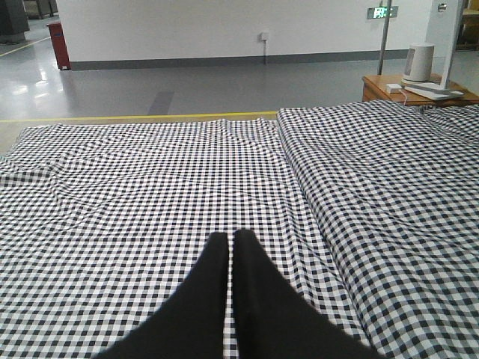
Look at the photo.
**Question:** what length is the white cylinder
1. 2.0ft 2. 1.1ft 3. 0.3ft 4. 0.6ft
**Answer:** 4

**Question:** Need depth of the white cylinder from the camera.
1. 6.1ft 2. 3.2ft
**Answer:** 1

